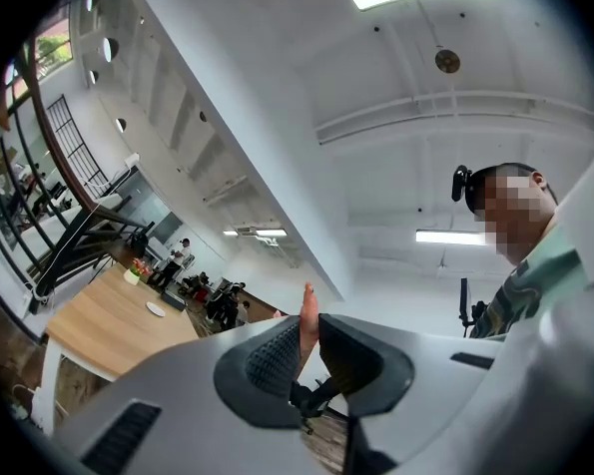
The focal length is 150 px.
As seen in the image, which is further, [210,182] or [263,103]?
[210,182]

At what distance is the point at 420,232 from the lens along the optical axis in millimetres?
1634

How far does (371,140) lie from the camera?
5.413ft

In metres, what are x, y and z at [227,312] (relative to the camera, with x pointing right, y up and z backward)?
(-1.705, -1.816, -3.265)

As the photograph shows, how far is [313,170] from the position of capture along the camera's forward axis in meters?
1.994

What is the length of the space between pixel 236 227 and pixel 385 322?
615.2cm

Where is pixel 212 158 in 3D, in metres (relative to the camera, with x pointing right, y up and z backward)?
(-2.497, 2.318, -3.832)

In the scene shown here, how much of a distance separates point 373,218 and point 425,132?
162.0 centimetres

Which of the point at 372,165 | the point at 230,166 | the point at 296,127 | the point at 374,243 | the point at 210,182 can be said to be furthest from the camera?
the point at 210,182

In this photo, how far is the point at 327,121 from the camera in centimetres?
182.7

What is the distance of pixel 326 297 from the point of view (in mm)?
3430

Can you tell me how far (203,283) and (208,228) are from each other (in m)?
2.515

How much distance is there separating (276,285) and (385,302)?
312.3 centimetres

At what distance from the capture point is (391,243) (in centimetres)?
264.6

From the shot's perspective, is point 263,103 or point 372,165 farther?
point 372,165

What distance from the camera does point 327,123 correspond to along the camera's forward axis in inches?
69.47

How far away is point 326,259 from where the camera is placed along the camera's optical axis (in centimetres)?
228.6
